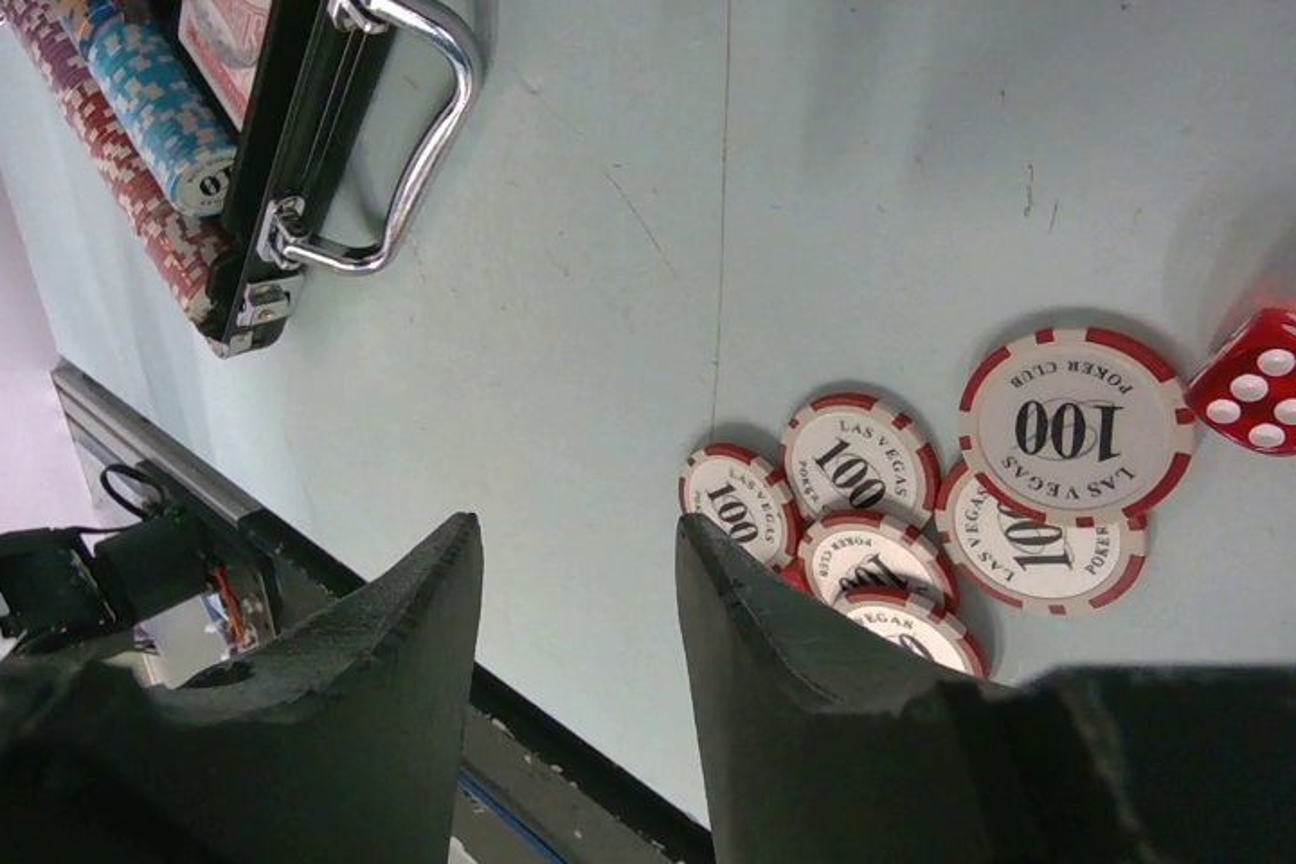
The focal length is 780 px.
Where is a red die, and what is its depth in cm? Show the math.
Pixel: (1264, 386)
Edges: (1260, 312), (1260, 452)
Apparent span = 452 - 312 = 140 px
Real span ≈ 2.2 cm
Depth = focal length · real span / apparent span = 780 · 2.2 / 140 = 12.3 cm
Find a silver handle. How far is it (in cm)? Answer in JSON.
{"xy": [283, 229], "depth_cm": 27.5}
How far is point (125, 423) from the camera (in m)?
0.62
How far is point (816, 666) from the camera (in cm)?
7.5
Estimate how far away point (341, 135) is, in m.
0.26
